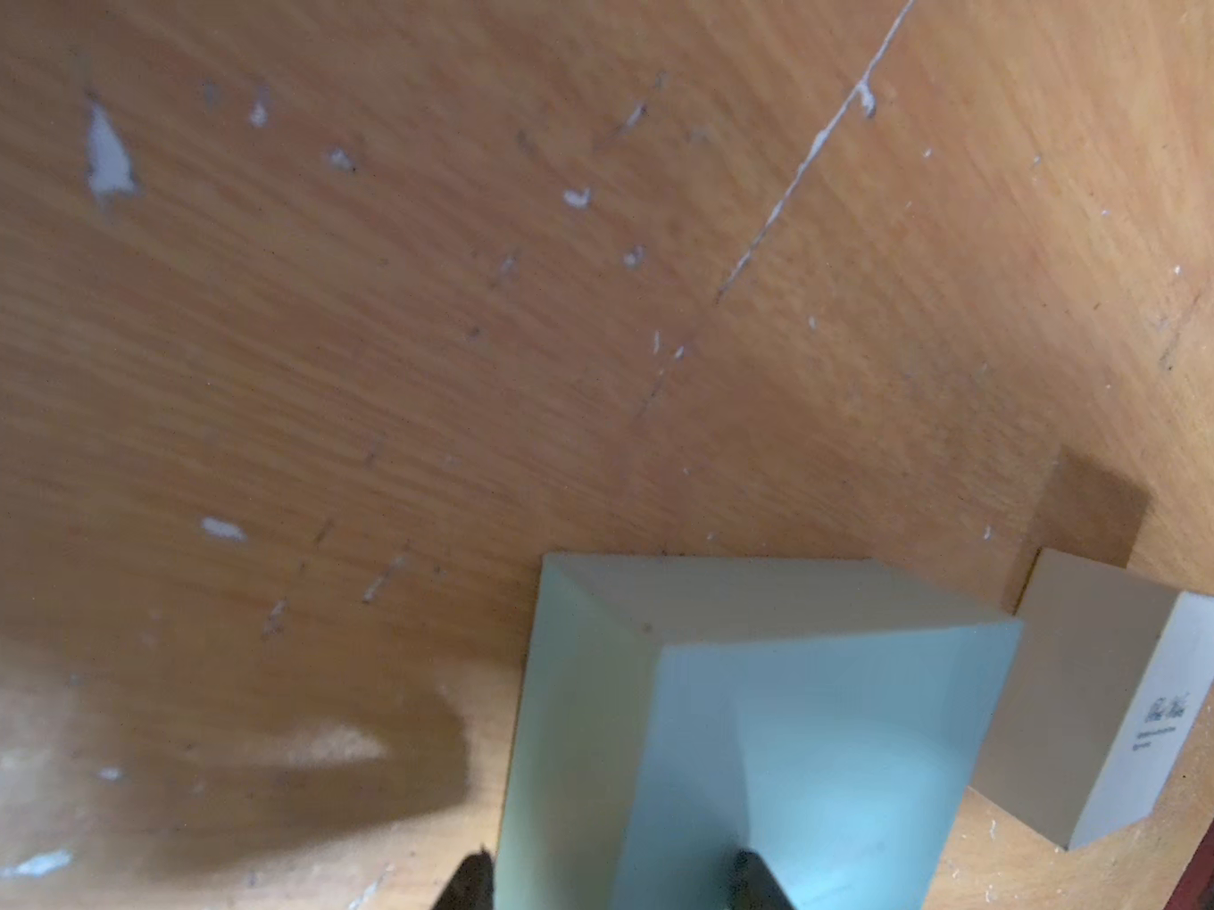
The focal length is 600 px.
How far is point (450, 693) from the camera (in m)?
0.101
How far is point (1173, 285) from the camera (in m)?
0.186
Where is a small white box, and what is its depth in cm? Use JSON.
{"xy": [1126, 644], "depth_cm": 17.4}
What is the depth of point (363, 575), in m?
0.088
